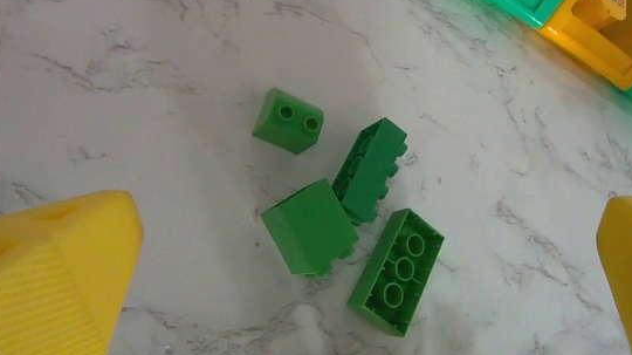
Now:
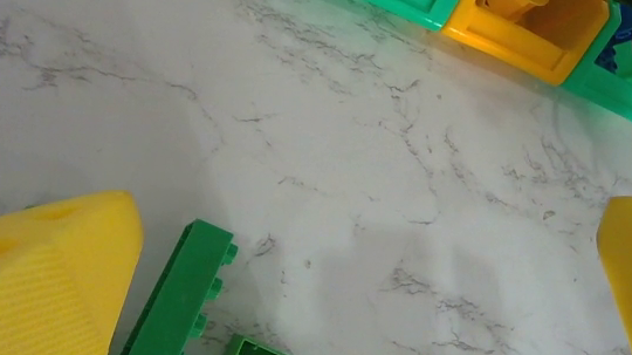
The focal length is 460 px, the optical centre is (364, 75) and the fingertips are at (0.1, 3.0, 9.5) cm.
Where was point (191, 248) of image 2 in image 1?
[382, 136]
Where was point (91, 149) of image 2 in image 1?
[303, 63]
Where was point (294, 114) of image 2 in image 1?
[431, 70]
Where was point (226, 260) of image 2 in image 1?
[401, 152]
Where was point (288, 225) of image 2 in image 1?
[426, 149]
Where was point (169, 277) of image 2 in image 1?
[366, 152]
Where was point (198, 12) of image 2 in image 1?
out of view
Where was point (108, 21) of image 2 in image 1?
out of view
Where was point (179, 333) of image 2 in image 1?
[375, 189]
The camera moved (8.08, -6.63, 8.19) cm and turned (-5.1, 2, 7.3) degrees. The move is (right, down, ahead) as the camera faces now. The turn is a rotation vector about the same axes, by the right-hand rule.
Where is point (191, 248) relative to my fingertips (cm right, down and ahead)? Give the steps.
In image 1: (382, 136)
Lens distortion: small
With the camera's turn undone = (382, 136) rotated by (5.1, -2, -7.3) degrees = (371, 93)
Disparity in x = 371 - 191 = 180 px
Pixels from centre = 371 - 364 = 7 px
Depth = (focal length * move right - pixels from centre * move ahead) / disparity = (460 * 8.08 - 7 * 8.19) / 180 = (3716.8 - 57.33) / 180 = 3659.47 / 180 = 20.3 cm
Right of the camera = (x - centre x) * depth / focal length = (191 - 364) * 20.3 / 460 = -7.6 cm
Down from the camera = (y - centre y) * depth / focal length = (248 - 75) * 20.3 / 460 = 7.6 cm
From the fingertips = (right, down, depth) - fingertips = (-7.6, 7.6, 20.3) - (0.1, 3.0, 9.5) = (-7.7, 4.6, 10.8) cm
Would the fingertips close on that exact spot? no
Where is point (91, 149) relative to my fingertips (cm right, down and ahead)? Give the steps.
In image 1: (303, 63)
Lens distortion: small
With the camera's turn undone = (303, 63) rotated by (5.1, -2, -7.3) degrees = (283, 31)
Disparity in x = 283 - 91 = 192 px
Pixels from centre = 283 - 364 = -81 px
Depth = (focal length * move right - pixels from centre * move ahead) / disparity = (460 * 8.08 - (-81) * 8.19) / 192 = (3716.8 - (-663.39)) / 192 = 4380.19 / 192 = 22.8 cm
Right of the camera ≈ -13.7 cm
Down from the camera ≈ 3.7 cm
From the fingertips = (right, down, depth) - fingertips = (-13.7, 3.7, 22.8) - (0.1, 3.0, 9.5) = (-13.8, 0.7, 13.3) cm
Would the fingertips close on that exact spot? no
